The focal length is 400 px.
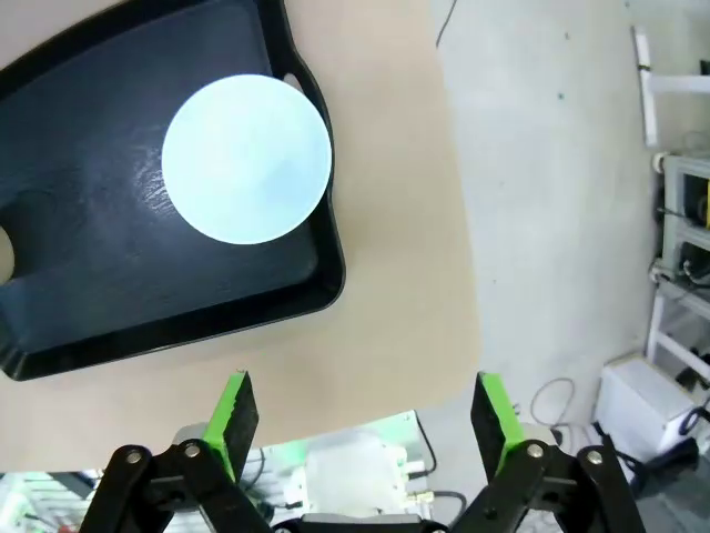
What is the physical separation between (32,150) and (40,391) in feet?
0.875

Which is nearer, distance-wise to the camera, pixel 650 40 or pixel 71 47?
pixel 71 47

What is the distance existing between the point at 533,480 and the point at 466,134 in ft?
4.155

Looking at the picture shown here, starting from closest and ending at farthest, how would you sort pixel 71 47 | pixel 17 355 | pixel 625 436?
pixel 71 47 → pixel 17 355 → pixel 625 436

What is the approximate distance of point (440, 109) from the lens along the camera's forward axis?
1.025 ft

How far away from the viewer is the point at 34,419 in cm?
35.2

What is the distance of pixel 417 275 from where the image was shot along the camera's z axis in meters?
0.361

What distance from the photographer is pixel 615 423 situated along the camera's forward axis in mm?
1543

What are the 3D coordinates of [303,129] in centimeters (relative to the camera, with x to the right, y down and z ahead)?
(-3.7, -9.5, 25.0)

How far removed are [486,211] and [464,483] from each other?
4.319 ft

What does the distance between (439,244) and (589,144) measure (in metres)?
1.291

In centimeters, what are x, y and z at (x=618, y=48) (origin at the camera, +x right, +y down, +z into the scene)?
(100.3, -87.9, 115.6)

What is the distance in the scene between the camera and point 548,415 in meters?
1.705

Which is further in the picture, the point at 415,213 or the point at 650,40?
the point at 650,40

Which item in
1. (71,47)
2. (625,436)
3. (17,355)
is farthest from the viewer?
(625,436)

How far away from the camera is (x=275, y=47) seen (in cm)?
26.6

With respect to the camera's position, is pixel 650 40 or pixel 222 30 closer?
pixel 222 30

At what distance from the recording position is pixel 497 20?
1.084 metres

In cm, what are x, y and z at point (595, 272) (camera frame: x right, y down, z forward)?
(96.7, -1.0, 146.6)

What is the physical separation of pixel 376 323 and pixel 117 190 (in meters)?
0.260

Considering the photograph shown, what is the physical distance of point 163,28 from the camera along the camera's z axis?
251mm

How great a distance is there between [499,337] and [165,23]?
1491mm

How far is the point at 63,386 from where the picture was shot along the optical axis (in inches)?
13.56
